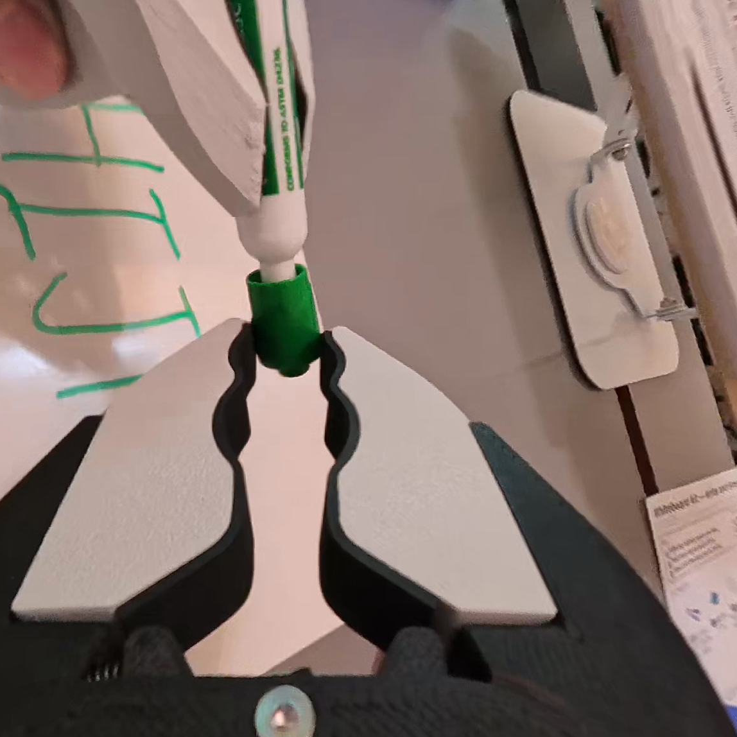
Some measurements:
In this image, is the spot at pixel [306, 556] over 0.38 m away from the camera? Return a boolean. false
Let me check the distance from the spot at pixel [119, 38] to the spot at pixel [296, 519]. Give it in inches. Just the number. 7
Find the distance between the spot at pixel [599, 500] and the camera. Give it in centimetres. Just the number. 36
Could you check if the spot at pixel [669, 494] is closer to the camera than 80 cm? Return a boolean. true
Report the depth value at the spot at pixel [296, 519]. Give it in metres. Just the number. 0.20
